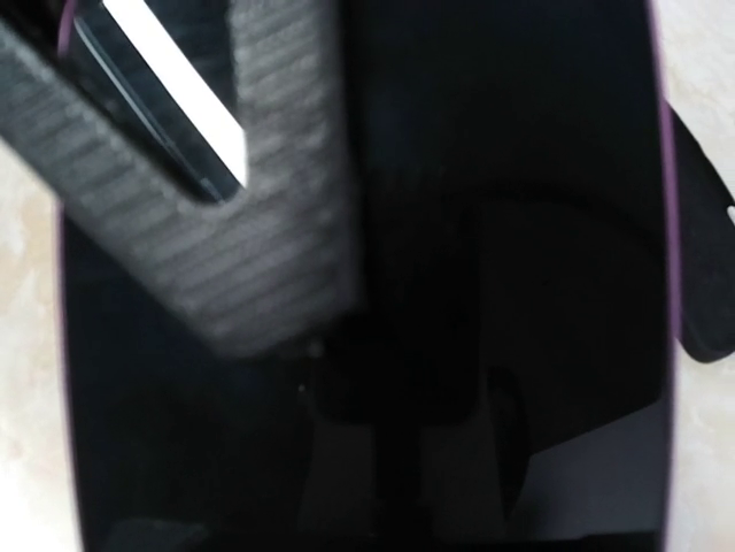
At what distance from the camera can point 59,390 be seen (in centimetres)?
19.1

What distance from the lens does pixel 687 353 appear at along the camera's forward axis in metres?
0.25

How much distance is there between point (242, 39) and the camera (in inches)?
1.96

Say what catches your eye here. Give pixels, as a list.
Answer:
- screen (517, 288)

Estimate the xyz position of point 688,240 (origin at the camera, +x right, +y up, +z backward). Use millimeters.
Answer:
(162, 18, -267)

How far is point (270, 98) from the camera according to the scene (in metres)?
0.05

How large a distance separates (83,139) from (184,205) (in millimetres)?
12

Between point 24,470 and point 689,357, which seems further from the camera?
point 689,357

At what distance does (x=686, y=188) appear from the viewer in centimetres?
28.2

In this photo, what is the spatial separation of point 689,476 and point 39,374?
0.864ft

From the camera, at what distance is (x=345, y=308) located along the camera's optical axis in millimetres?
55

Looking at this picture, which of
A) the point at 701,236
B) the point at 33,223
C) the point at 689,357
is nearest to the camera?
the point at 33,223

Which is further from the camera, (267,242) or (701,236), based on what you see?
(701,236)

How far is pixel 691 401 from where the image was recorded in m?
0.24

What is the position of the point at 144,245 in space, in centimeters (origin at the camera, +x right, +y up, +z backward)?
(-2.1, 0.3, -5.4)

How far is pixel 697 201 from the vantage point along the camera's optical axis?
11.00 inches

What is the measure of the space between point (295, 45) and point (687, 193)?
290mm
